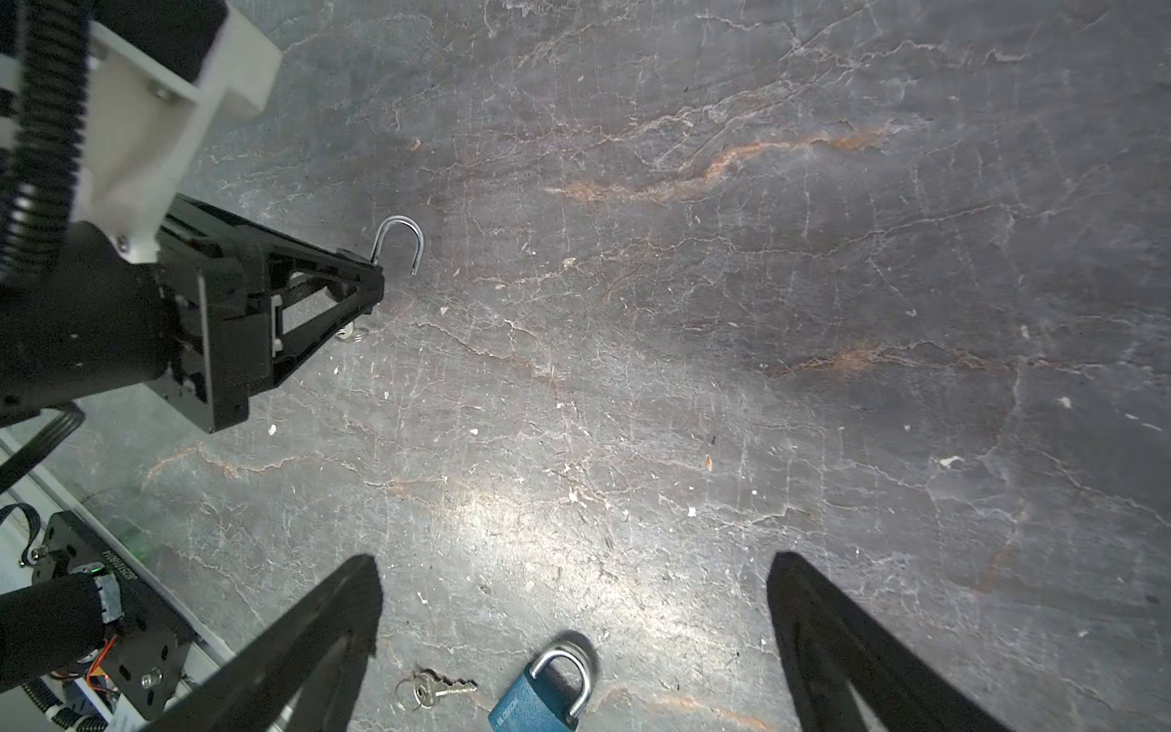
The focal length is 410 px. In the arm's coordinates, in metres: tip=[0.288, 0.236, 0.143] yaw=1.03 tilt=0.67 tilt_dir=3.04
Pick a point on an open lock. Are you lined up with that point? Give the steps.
Open lock: at (418, 247)
Going straight down, the gripper lands at: (649, 482)
Error right in the picture ≈ -0.151 m
Error up in the picture ≈ 0.137 m
Picture right, in the arm's axes = (cos(yaw), sin(yaw)) = (cos(1.03), sin(1.03)) = (0.515, 0.857)
Picture up, in the arm's axes = (-sin(yaw), cos(yaw)) = (-0.857, 0.515)
Move = error right · picture right + error up · picture up = -0.151 · (0.515, 0.857) + 0.137 · (-0.857, 0.515) = (-0.195, -0.059) m
New position = tip + move = (0.288, 0.236) + (-0.195, -0.059) = (0.093, 0.177) m
Length of the move = √((-0.195)² + (-0.059)²) = 0.204 m
Lined up (within 0.02 m)? 0.204 ≥ 0.02, so no
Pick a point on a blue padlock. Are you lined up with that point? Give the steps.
Blue padlock: at (538, 697)
Going straight down, the gripper lands at: (649, 482)
Error right in the picture ≈ -0.059 m
Error up in the picture ≈ -0.104 m
Picture right, in the arm's axes = (cos(yaw), sin(yaw)) = (cos(1.03), sin(1.03)) = (0.515, 0.857)
Picture up, in the arm's axes = (-sin(yaw), cos(yaw)) = (-0.857, 0.515)
Move = error right · picture right + error up · picture up = -0.059 · (0.515, 0.857) + (-0.104) · (-0.857, 0.515) = (0.059, -0.104) m
New position = tip + move = (0.288, 0.236) + (0.059, -0.104) = (0.347, 0.132) m
Length of the move = √(0.059² + (-0.104)²) = 0.120 m
Lined up (within 0.02 m)? 0.120 ≥ 0.02, so no
